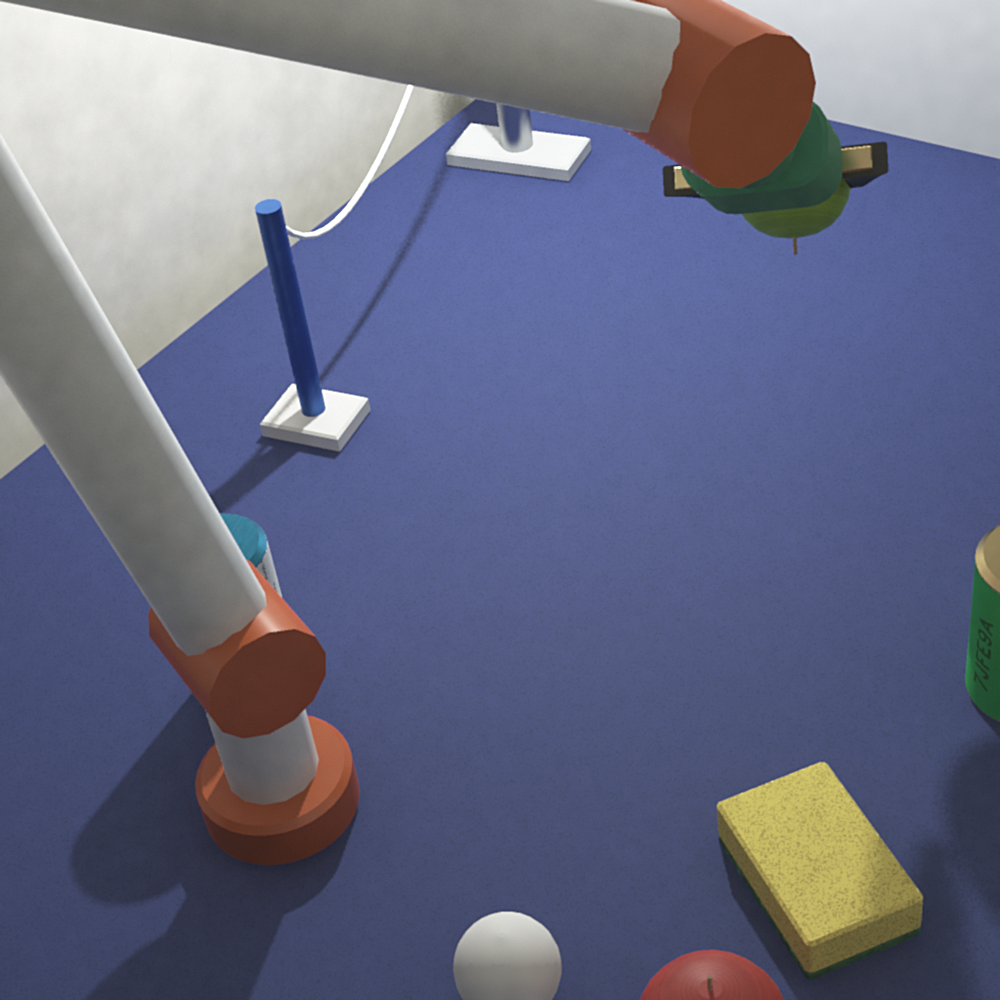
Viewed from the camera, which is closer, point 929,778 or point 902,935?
point 902,935

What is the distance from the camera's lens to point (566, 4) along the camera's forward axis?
0.772 m

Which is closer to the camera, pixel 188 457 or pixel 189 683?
pixel 189 683

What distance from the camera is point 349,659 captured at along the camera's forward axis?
1188 millimetres

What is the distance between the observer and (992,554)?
1.039 meters

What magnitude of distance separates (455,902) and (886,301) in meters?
0.627

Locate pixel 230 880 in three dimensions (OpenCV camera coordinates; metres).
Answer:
(-0.156, 0.220, 1.063)

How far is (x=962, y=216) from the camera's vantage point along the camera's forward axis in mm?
1490

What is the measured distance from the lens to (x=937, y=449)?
127.9cm

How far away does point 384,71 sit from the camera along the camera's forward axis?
76.0cm

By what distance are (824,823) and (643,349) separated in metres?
0.498

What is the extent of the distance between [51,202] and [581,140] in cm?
47.9

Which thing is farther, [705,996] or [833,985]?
[833,985]

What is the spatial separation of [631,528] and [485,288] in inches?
12.59

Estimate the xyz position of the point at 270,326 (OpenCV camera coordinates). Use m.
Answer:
(-0.185, -0.140, 1.481)

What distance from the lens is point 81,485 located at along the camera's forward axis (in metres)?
0.882

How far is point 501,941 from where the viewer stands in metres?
0.943

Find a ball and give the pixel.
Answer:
(507, 960)
